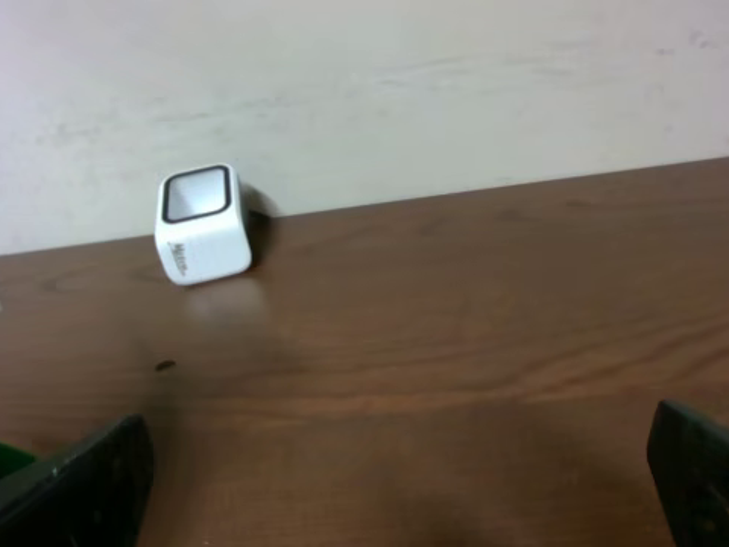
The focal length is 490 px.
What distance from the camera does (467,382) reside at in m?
0.332

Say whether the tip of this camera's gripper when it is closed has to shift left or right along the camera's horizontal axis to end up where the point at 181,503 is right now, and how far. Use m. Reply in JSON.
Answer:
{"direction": "left", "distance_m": 0.112}

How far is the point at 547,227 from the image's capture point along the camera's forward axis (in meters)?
0.490

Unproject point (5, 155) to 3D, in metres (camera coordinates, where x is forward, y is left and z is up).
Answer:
(0.626, 0.441, 0.145)

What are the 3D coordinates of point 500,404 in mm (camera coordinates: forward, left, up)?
(309, -87, -84)

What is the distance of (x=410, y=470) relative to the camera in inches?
11.12

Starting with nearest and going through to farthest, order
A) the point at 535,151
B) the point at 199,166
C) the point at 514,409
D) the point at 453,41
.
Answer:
1. the point at 514,409
2. the point at 453,41
3. the point at 535,151
4. the point at 199,166

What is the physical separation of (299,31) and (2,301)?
449 millimetres

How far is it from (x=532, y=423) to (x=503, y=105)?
379mm

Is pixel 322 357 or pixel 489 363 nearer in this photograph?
pixel 489 363

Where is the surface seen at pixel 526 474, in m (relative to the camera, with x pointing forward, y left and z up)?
(0.265, -0.089, -0.110)

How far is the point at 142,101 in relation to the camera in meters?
0.577

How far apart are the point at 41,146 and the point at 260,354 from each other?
435mm

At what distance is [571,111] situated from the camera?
0.540 metres

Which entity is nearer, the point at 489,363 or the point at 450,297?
the point at 489,363

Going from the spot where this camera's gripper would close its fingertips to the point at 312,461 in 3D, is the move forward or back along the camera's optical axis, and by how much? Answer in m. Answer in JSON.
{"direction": "forward", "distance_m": 0.207}

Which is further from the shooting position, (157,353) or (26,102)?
(26,102)

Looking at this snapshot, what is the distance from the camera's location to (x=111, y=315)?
50.3cm

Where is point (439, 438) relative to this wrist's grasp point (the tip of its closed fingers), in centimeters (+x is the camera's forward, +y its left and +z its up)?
(20.2, -4.1, -6.5)

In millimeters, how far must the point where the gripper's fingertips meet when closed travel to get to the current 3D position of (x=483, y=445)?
212

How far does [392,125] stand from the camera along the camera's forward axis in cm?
56.6

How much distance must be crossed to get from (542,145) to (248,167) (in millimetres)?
352

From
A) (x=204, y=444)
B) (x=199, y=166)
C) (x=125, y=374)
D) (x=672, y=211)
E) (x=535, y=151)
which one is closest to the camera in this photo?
(x=204, y=444)

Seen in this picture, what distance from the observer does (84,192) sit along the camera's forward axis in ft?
2.109

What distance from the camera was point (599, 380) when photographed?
12.16 inches

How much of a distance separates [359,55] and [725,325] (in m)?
0.426

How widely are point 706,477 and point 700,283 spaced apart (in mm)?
367
